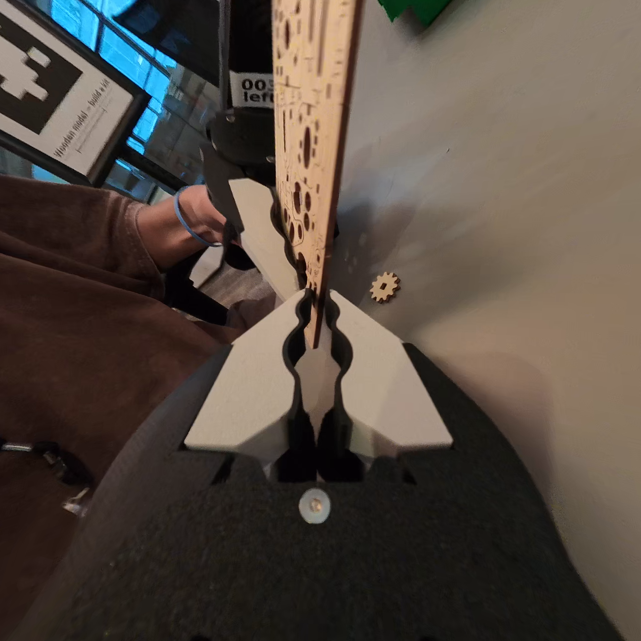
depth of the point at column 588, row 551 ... 7.8 centimeters.
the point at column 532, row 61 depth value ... 15.0 centimeters.
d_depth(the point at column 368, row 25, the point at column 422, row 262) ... 18.7 centimeters.
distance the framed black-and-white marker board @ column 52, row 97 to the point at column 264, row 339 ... 64.2 centimeters.
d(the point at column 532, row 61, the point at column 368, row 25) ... 30.8 centimeters.
